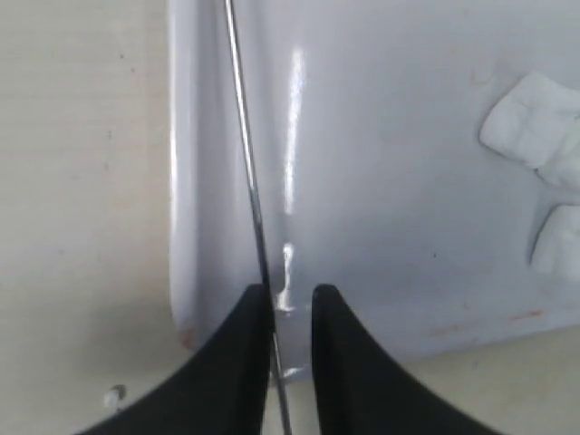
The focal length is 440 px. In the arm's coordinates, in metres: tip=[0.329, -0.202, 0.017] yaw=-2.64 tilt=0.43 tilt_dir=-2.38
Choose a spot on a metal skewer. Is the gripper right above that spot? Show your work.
Metal skewer: at (232, 31)
Where the gripper would land: (268, 286)
Gap right in the image ≈ -0.009 m
Gap up in the image ≈ 0.073 m
Image right, in the arm's axes = (cos(yaw), sin(yaw)) = (cos(-2.64), sin(-2.64)) = (-0.877, -0.481)
Image up, in the arm's axes = (-sin(yaw), cos(yaw)) = (0.481, -0.877)
Move = gap right · image right + gap up · image up = -0.009 · (-0.877, -0.481) + 0.073 · (0.481, -0.877) = (0.043, -0.060) m
Goal = tip + move = (0.329, -0.202) + (0.043, -0.060) = (0.372, -0.262) m
Length of the move = √(0.043² + (-0.060)²) = 0.074 m
Lined up (within 0.02 m)? 0.074 ≥ 0.02, so no
